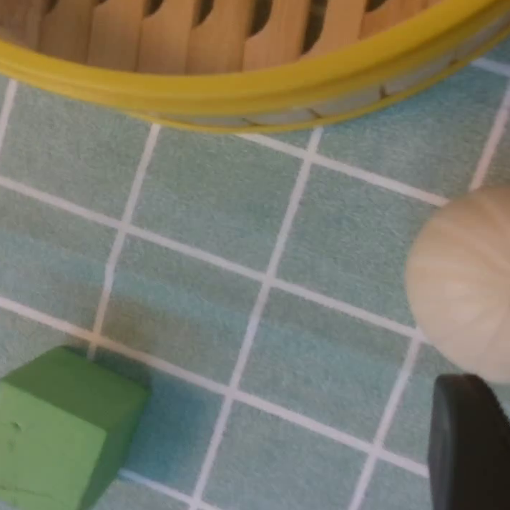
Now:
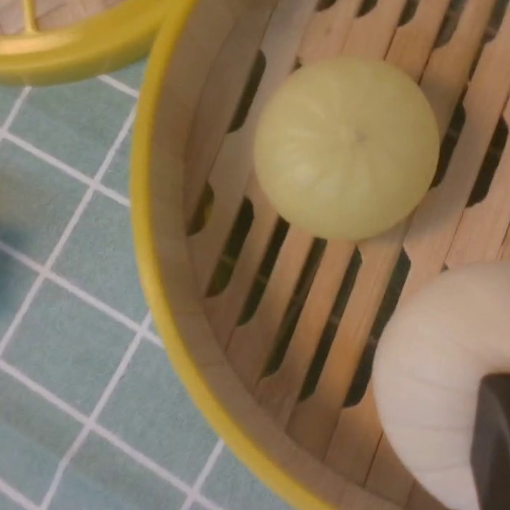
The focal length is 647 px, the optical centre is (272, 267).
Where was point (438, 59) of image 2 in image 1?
out of view
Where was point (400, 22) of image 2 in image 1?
out of view
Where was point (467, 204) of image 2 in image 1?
out of view
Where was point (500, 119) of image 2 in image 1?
out of view
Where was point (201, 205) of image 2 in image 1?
out of view
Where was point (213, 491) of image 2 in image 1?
[12, 174]
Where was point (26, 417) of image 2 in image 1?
out of view
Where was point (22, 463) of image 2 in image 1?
out of view
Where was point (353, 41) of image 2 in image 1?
out of view
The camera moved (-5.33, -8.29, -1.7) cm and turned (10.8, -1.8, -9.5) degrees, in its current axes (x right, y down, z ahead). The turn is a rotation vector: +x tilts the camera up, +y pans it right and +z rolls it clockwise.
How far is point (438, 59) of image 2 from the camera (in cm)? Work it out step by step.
Match in image 1: out of view, so can't triangulate
Depth by eye ≈ 20.5 cm
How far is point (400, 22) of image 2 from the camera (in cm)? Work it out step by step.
Match in image 1: out of view, so can't triangulate
Depth by eye ≈ 21.2 cm
